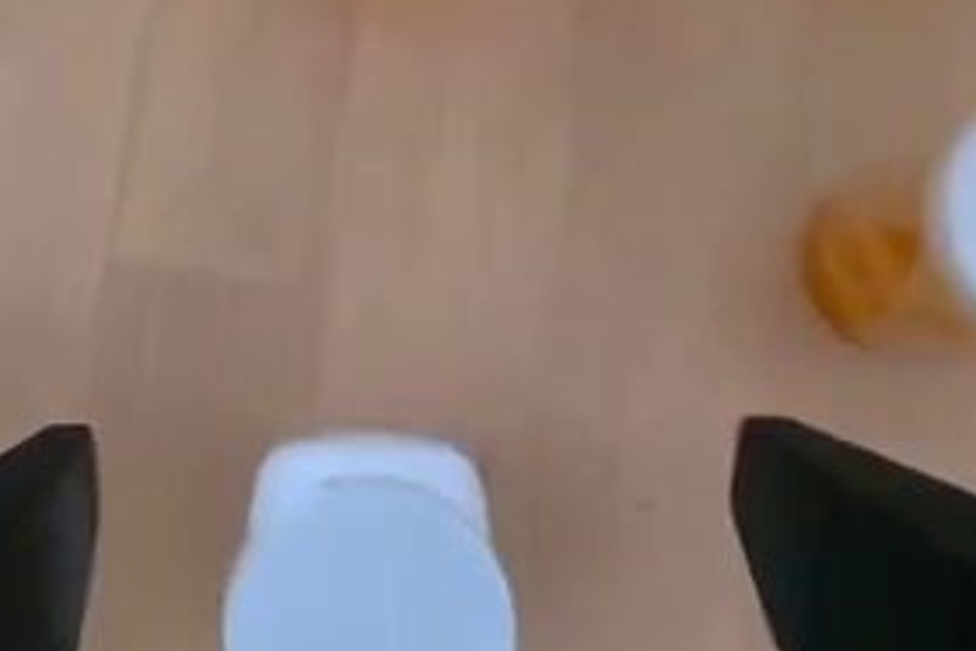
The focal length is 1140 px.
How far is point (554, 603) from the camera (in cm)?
23.3
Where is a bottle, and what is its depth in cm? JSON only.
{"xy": [365, 610], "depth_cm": 15.1}
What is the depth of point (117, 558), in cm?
23.5
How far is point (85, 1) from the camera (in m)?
0.248
